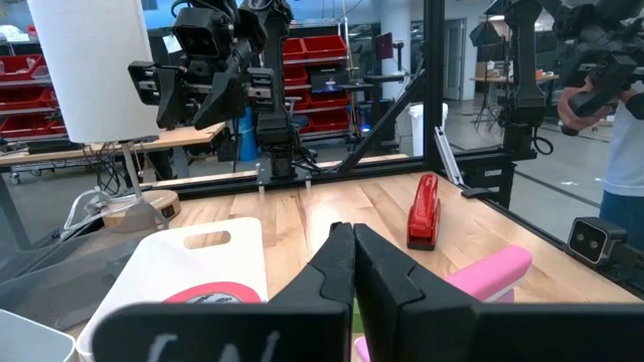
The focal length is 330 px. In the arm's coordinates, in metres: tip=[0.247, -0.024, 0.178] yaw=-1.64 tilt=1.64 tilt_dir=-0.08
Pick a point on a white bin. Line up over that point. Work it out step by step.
White bin: at (34, 343)
Where the gripper would land: below the image
Offset right in the image ≈ -0.247 m
Offset up in the image ≈ 0.110 m
Image right, in the arm's axes = (cos(yaw), sin(yaw)) = (cos(-1.64), sin(-1.64)) = (-0.069, -0.998)
Image up, in the arm's axes = (-sin(yaw), cos(yaw)) = (0.998, -0.069)
Move = offset right × image right + offset up × image up = -0.247 × (-0.069, -0.998) + 0.110 × (0.998, -0.069) = (0.127, 0.239) m
New position = tip + move = (0.247, -0.024) + (0.127, 0.239) = (0.374, 0.215) m
Distance to move = √(0.127² + 0.239²) = 0.271 m
Lined up before the move (within 0.02 m)? 0.271 ≥ 0.02, so no
